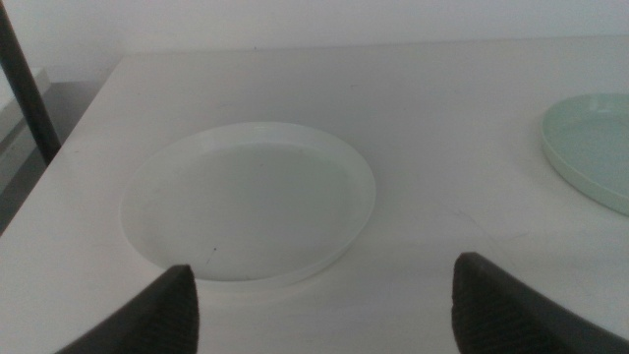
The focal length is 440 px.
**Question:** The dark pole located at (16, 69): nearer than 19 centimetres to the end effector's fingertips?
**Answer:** no

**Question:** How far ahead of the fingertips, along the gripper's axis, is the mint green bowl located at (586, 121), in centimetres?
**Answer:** 32.6 centimetres ahead.

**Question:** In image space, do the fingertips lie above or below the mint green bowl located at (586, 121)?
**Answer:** In the image, the fingertips are below the mint green bowl located at (586, 121).

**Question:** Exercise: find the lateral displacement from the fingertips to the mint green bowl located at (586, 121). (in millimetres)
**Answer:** Looks like 262 millimetres right.

